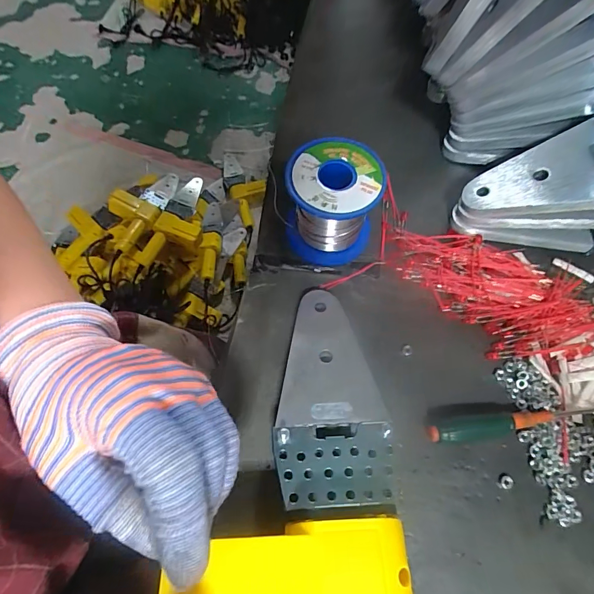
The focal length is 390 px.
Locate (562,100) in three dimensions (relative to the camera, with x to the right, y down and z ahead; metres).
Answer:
(0.189, -0.139, 0.276)

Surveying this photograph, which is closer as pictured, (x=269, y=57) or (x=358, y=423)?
(x=358, y=423)

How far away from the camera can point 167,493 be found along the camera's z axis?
0.136 metres

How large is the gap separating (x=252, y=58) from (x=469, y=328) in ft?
5.696

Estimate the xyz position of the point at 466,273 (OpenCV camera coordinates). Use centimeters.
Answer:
(12.6, -1.8, 29.0)

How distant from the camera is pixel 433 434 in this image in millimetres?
236

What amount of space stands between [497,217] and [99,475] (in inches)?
11.54

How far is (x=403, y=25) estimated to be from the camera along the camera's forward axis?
1.317 ft

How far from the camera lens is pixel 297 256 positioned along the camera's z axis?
298 mm

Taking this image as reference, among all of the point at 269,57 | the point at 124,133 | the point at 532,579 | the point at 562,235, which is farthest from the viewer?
the point at 269,57

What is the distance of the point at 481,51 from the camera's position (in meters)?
0.256

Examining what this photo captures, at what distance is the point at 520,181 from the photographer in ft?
0.899

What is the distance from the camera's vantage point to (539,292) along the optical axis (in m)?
0.278

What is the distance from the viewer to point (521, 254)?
0.977 ft

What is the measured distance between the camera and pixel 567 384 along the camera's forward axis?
0.845 ft

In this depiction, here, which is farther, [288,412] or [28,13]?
[28,13]

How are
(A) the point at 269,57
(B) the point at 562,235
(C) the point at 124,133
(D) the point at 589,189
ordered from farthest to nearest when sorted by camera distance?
(A) the point at 269,57, (C) the point at 124,133, (B) the point at 562,235, (D) the point at 589,189

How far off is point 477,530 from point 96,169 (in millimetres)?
1534

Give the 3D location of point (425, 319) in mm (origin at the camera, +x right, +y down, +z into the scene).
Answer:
(92, 16, 278)

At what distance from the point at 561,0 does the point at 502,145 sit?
106mm

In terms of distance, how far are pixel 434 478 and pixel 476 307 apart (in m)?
0.119

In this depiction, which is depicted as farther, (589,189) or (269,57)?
(269,57)

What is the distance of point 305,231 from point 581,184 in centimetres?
18.7
